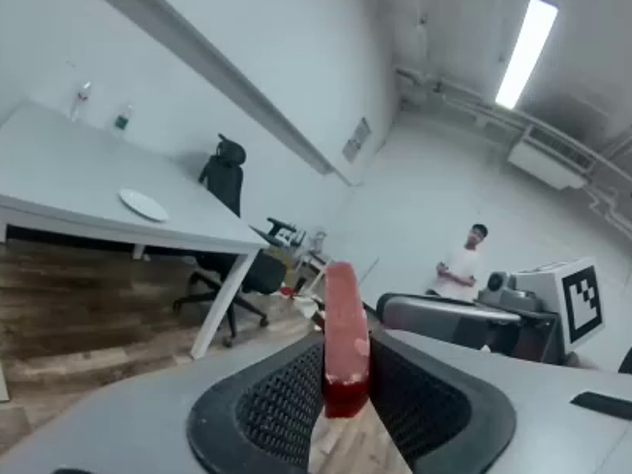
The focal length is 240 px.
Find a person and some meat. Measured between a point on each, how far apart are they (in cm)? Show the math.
Person: pixel (461, 266), depth ~ 250.8 cm
Meat: pixel (342, 342), depth ~ 9.6 cm
Gap across the image ~ 148.0 cm
Depth gap = 250.8 - 9.6 = 241.2 cm
Total distance = sqrt(gap across the image**2 + depth gap**2) = sqrt(148.0**2 + 241.2**2) = 283.0 cm
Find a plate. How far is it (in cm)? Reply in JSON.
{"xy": [141, 206], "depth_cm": 57.8}
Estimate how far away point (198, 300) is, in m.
1.313
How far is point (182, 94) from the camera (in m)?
1.200
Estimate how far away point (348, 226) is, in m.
3.514
